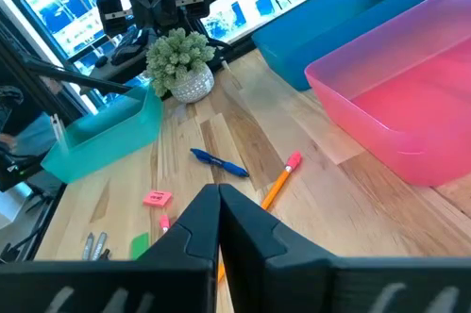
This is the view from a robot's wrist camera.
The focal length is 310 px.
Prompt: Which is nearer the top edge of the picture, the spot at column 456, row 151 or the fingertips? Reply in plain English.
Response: The spot at column 456, row 151 is nearer the top of the picture than the fingertips.

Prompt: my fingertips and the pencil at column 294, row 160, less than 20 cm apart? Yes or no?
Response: No

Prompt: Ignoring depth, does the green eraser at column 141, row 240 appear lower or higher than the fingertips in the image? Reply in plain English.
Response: In the image, the green eraser at column 141, row 240 appears lower than the fingertips.

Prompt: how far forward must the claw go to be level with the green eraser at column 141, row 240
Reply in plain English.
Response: The green eraser at column 141, row 240 lies ahead of the gripper tips, along the gripper axis, by 216 mm.

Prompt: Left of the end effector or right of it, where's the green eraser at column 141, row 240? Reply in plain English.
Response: To center on the green eraser at column 141, row 240, the arm must translate left.

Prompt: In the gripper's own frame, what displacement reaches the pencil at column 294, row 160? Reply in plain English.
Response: In the gripper frame, the offset from the fingertips to the pencil at column 294, row 160 is 102 mm to the right, 82 mm down and 220 mm forward.

